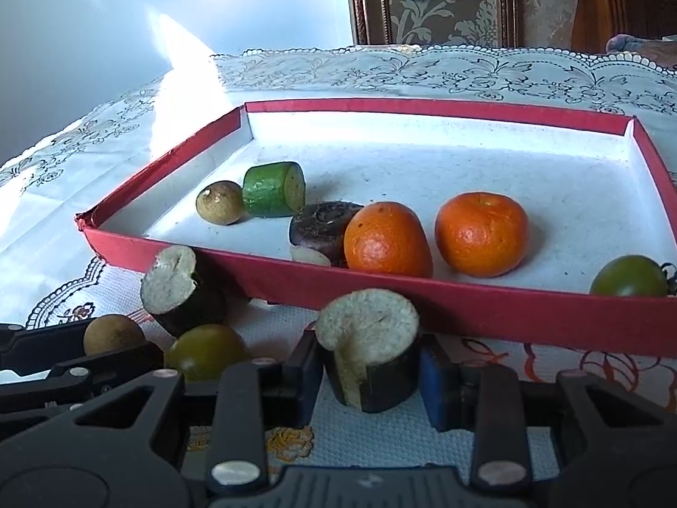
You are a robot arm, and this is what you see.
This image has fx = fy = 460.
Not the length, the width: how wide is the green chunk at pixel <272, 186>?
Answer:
About 0.04 meters across.
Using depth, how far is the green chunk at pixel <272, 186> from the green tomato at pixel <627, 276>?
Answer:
I get 0.19 meters.
